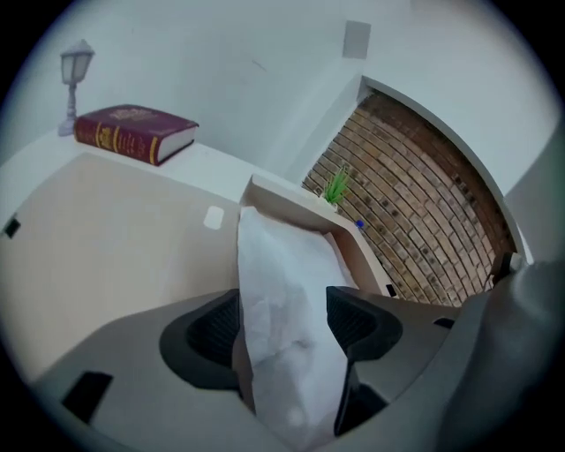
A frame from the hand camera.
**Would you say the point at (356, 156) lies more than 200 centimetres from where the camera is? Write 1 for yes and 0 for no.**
0

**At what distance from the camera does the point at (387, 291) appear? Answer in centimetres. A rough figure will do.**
15 centimetres

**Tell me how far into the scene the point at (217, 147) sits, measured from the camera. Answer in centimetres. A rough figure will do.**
52 centimetres

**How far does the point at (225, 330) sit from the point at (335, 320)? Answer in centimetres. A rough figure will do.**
7 centimetres

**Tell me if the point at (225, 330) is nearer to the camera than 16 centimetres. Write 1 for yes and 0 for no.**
1

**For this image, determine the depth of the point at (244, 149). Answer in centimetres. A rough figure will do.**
61 centimetres

